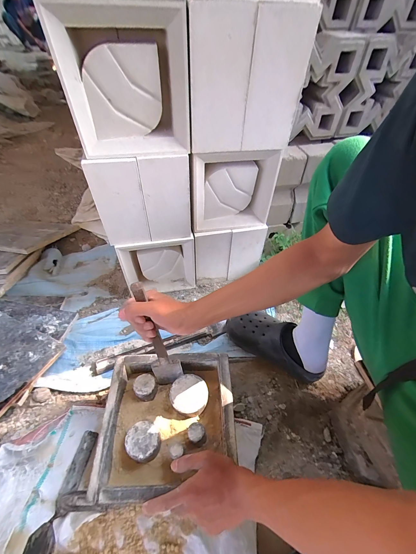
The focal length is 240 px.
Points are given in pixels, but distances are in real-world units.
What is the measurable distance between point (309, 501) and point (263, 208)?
1.934ft

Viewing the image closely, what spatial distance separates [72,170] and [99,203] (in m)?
0.95

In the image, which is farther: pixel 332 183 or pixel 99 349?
pixel 99 349

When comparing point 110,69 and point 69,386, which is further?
point 69,386

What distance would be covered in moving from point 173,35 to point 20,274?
712mm

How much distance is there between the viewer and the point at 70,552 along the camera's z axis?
38.3 cm

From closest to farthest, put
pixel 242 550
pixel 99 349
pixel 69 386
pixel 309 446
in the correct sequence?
pixel 242 550
pixel 309 446
pixel 69 386
pixel 99 349

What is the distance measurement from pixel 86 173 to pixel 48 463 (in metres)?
0.58

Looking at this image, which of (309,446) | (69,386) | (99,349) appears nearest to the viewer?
(309,446)

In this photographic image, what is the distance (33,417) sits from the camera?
1.725ft

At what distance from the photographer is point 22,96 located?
1549 mm

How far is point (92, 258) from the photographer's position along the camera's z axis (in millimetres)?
861

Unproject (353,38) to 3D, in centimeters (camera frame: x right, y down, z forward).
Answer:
(32.3, -52.8, 56.7)

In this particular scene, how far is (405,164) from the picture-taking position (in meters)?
0.23

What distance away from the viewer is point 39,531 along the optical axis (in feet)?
1.28

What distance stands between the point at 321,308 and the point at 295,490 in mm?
356

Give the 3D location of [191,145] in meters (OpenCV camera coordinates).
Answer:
(-0.032, -0.257, 0.494)

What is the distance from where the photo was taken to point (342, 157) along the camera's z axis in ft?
1.39

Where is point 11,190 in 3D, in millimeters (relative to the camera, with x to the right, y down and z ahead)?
(-885, -387, 1118)

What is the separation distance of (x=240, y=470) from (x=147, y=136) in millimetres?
591

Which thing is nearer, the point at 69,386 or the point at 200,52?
the point at 200,52

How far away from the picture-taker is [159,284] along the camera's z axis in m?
0.74

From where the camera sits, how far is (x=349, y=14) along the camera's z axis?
0.63 metres
